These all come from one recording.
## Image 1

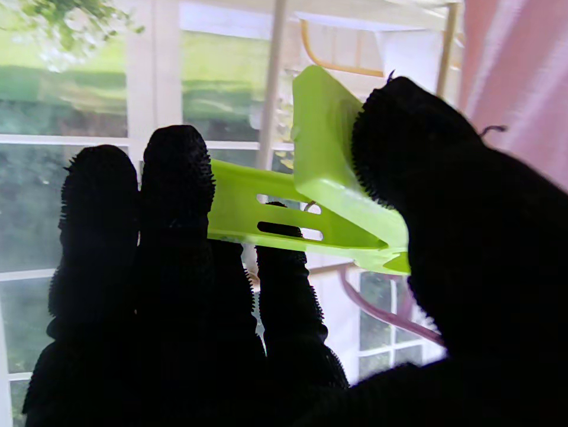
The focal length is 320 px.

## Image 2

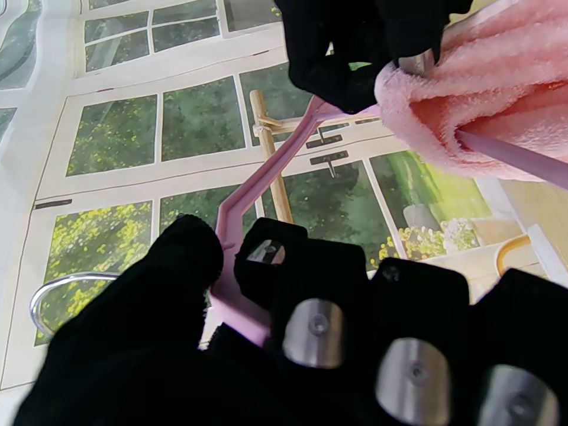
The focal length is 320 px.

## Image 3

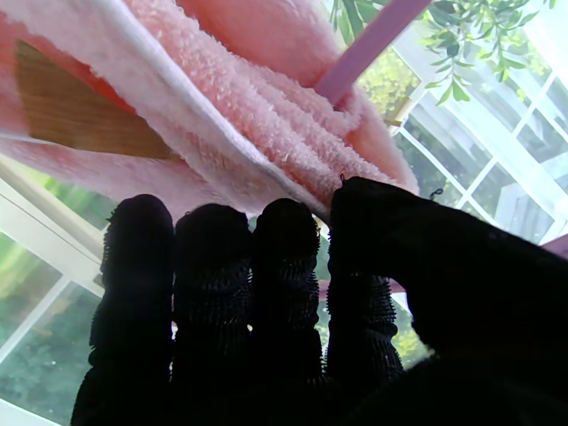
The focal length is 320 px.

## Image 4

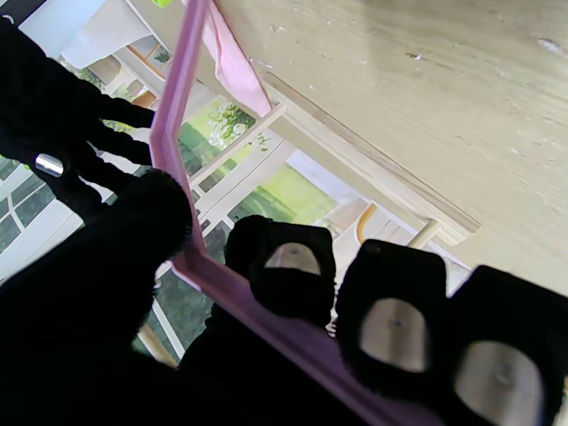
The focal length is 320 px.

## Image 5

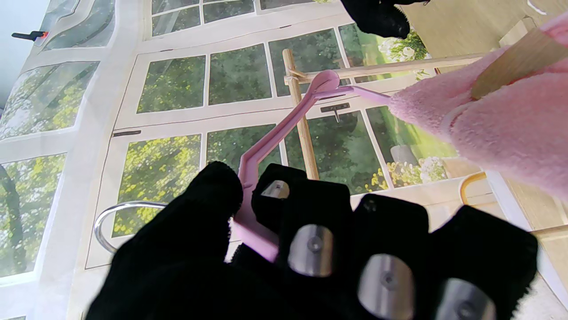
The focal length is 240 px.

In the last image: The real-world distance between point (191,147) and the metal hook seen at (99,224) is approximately 23 centimetres.
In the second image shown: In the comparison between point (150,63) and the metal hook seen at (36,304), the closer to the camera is the metal hook seen at (36,304).
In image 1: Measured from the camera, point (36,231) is 47 centimetres away.
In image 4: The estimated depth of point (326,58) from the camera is 29 centimetres.
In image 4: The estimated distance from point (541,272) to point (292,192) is 43 centimetres.
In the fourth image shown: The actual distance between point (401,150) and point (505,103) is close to 12 centimetres.
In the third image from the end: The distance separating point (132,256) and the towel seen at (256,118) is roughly 5 centimetres.
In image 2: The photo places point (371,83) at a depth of 17 centimetres.
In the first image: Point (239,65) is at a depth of 55 centimetres.
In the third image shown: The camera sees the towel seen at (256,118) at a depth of 10 centimetres.
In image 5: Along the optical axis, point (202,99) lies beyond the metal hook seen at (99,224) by 16 centimetres.
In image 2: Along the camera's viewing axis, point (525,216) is 45 centimetres out.
